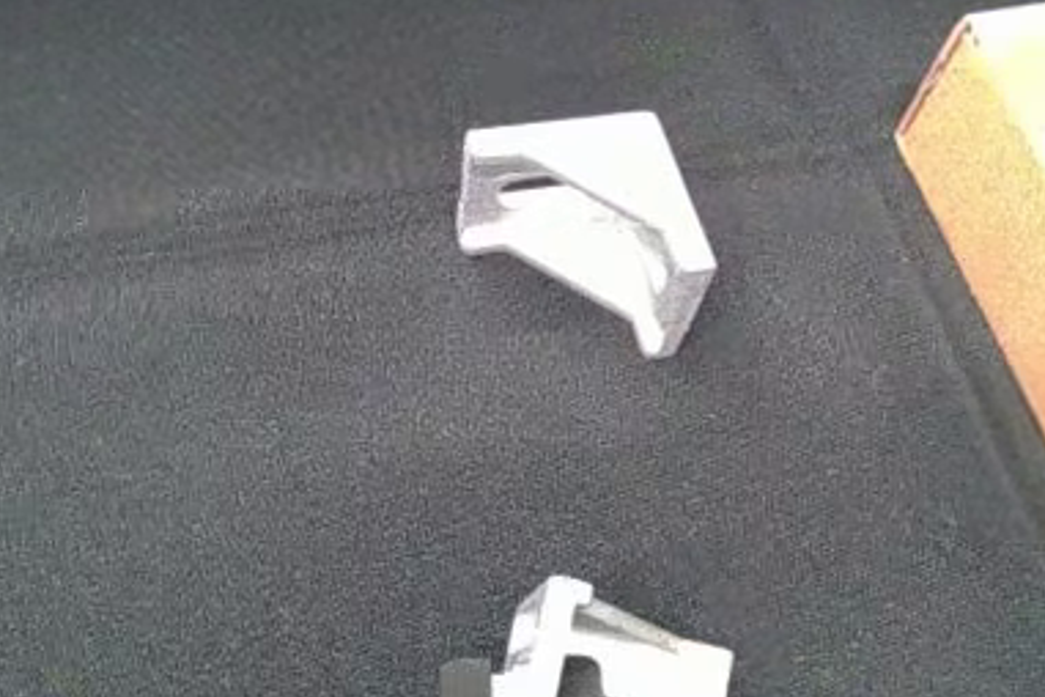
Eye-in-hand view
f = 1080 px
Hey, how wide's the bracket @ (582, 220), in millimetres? approximately 54 millimetres
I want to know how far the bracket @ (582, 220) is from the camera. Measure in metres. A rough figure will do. approximately 0.23 metres
